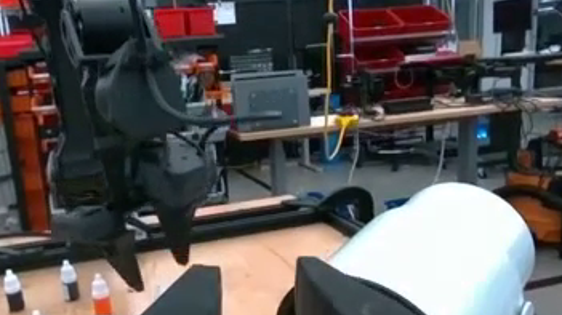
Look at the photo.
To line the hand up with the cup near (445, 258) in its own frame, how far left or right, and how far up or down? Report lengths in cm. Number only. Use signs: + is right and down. 10.8, 6.8
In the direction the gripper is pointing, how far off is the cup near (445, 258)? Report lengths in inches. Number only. 5.2
